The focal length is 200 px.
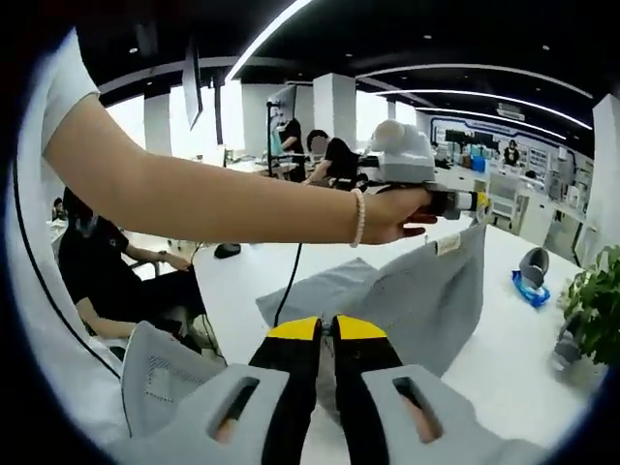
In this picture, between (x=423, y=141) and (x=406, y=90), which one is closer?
(x=423, y=141)

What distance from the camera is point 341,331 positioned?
0.287 feet

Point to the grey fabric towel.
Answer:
[426,291]

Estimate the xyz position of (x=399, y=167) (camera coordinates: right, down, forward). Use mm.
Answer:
(82, -62, 197)

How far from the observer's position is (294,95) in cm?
157.9

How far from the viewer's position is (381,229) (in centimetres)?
20.6

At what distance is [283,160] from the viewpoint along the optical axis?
8.038 ft

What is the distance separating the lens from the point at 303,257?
64.3 cm

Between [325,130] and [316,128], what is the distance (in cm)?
33.1

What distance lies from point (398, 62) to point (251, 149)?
3897mm

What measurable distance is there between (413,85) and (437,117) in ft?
5.663

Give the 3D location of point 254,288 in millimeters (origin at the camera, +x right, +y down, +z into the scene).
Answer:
(-178, 165, 512)

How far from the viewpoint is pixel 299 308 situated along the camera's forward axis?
0.448m

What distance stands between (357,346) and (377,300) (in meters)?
0.051

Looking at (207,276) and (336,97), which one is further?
(336,97)

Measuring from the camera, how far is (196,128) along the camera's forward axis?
3621 millimetres

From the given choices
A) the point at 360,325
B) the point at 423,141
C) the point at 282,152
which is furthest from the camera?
the point at 282,152

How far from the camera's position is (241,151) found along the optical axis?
4410 millimetres
